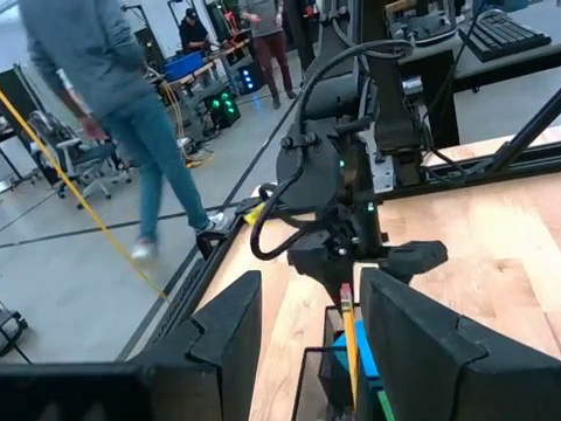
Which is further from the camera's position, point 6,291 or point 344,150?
point 6,291

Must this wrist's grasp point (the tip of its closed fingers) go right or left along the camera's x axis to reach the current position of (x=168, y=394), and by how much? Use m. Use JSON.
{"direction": "left", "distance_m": 0.020}

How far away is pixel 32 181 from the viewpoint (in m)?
5.790

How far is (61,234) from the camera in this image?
3659mm

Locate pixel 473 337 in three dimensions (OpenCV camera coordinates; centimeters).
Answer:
(3.3, 2.2, 6.5)

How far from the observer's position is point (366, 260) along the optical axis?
37.9 centimetres

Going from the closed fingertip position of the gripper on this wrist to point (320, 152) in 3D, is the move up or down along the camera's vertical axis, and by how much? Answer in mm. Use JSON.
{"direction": "up", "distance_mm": 68}

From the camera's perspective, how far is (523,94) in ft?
9.166

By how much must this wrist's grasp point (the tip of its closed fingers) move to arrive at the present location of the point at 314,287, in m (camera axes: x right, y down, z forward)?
(0.044, 0.097, 0.469)

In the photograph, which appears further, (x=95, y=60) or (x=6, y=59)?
(x=6, y=59)

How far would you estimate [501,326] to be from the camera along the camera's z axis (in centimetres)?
42.0

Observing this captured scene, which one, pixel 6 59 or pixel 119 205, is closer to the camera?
pixel 119 205

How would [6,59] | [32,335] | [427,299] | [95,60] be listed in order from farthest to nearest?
[6,59]
[32,335]
[95,60]
[427,299]

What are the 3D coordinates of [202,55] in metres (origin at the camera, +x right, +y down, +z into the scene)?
(-0.974, -1.935, 4.716)

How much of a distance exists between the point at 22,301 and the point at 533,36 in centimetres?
330.2

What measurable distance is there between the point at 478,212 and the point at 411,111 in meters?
0.195

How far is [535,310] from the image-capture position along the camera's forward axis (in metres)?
0.423

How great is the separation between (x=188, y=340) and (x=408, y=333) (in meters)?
0.042

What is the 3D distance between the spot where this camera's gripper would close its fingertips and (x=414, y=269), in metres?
0.252

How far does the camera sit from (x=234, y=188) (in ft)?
10.476

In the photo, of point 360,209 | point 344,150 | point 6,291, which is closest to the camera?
point 344,150

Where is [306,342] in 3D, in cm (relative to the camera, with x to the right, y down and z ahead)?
(3.4, 17.1, 49.1)

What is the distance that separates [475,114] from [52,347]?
3184mm

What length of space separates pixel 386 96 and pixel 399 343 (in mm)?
591

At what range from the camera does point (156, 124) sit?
205.8 centimetres

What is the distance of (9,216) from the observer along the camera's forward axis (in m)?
4.842

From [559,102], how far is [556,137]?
151mm
